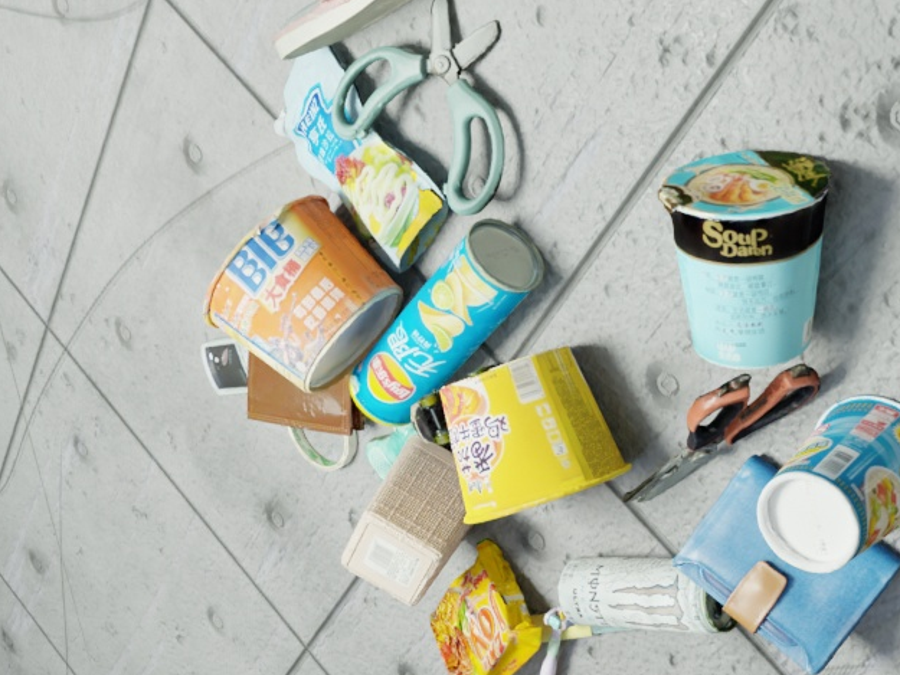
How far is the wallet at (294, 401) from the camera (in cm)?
124.3
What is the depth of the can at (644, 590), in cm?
105.5
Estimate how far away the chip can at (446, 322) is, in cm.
109.3
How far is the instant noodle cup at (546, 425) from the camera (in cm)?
103.7
